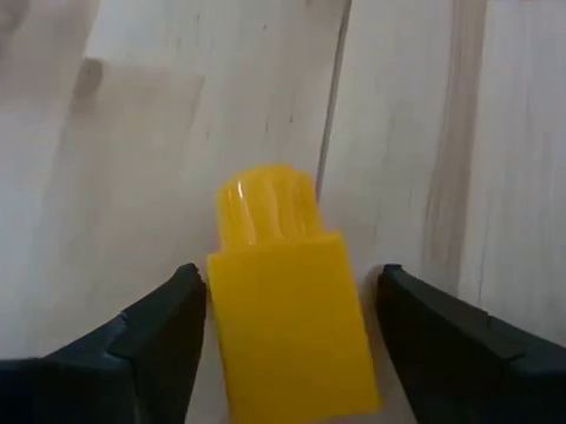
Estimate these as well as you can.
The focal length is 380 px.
How far back from the lens is the small yellow block located at column 283, row 309?

approx. 7.8 cm

The spot at column 209, row 315 — depth?

approx. 10.7 cm

What is the Euclidean distance between the small yellow block located at column 283, row 309 and the spot at column 91, row 123?

approx. 9.1 cm

Find the distance between the spot at column 547, row 342 and the camera.

approx. 6.7 cm

If I drew a straight line from the spot at column 179, row 154 to the spot at column 209, row 315, how long would it be?

approx. 5.0 cm

Need the closer of the spot at column 329, row 340 and the spot at column 179, row 154 to the camera.

the spot at column 329, row 340

i need the depth for the spot at column 91, row 123

approx. 12.1 cm

